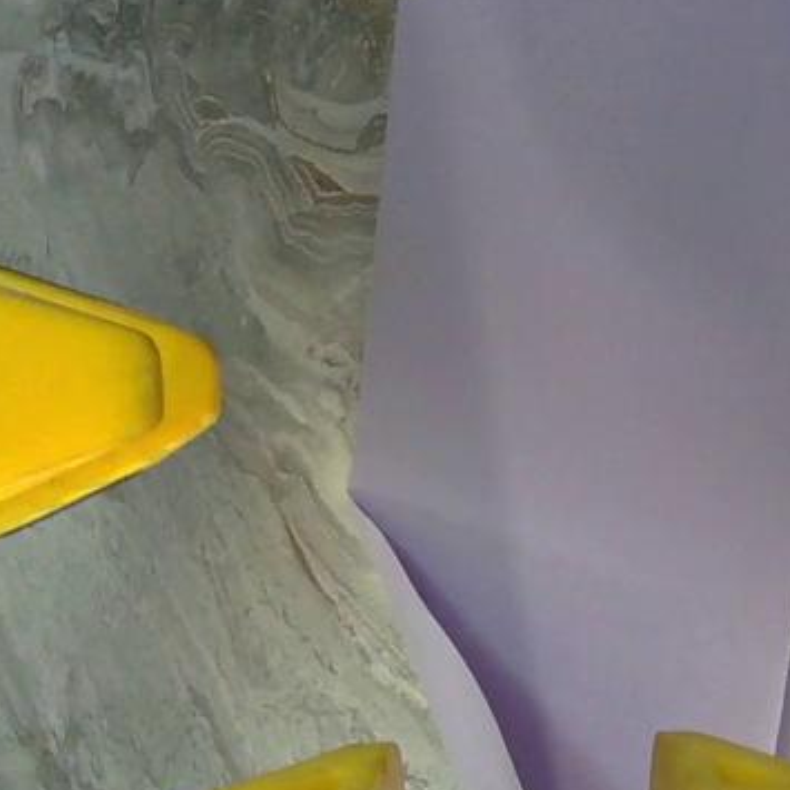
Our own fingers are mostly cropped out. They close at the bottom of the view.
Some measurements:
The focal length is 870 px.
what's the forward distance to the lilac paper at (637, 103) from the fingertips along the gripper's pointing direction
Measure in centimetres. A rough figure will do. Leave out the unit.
8

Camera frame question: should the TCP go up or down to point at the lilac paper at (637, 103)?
up

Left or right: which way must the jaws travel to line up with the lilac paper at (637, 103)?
right

